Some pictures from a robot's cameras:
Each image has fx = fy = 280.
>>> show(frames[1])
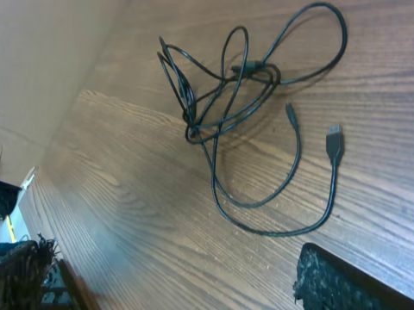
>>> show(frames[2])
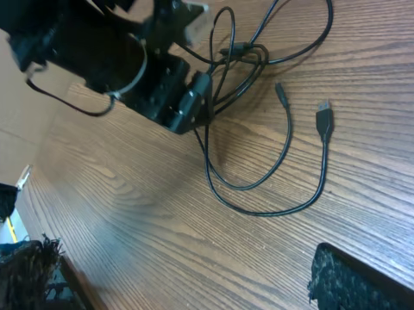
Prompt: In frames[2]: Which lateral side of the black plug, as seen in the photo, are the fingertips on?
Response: Left

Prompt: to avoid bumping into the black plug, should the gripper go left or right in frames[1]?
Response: Left

